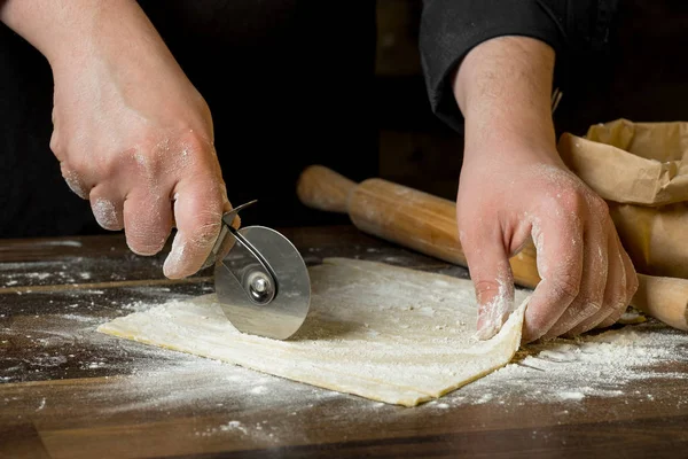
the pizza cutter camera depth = 0.91 metres
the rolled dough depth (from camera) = 0.93 metres
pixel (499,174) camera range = 0.95 metres
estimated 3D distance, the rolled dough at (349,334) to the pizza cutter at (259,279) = 0.08 metres
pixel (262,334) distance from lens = 0.92 metres
